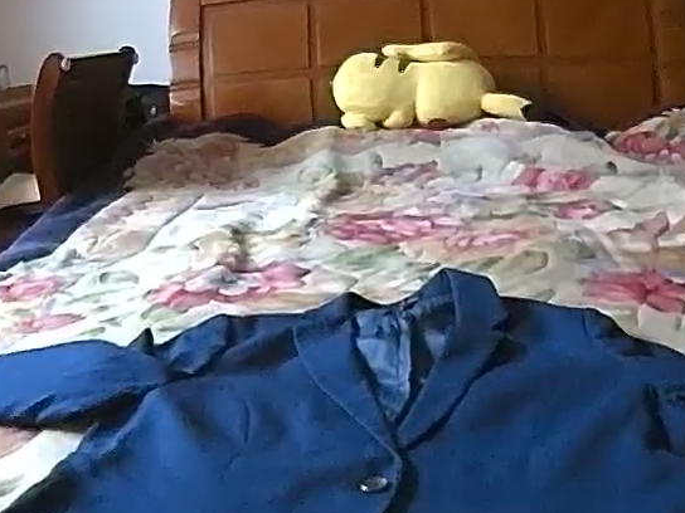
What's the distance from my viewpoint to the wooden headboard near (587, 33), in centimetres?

186.5 cm.

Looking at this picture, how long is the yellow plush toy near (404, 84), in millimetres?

368 mm.

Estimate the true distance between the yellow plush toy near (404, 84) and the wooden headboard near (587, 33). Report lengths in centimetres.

57.2 cm.

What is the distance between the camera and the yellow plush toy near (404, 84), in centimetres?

171.0 cm.

